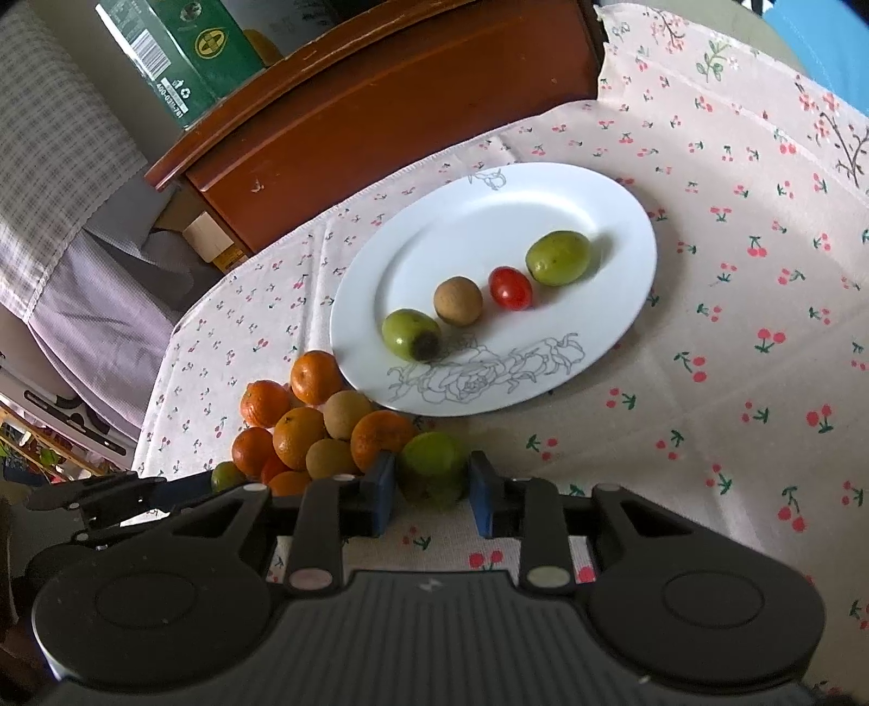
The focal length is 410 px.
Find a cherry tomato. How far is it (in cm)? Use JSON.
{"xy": [511, 290], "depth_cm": 19.6}
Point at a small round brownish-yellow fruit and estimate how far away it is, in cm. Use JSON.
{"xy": [345, 408], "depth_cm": 19.6}
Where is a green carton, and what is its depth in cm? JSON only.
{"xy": [191, 69], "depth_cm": 24.3}
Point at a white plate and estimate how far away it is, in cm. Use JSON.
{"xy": [481, 221], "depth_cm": 26.4}
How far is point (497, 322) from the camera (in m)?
0.209
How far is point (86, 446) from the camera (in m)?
0.620
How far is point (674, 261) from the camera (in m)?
0.183
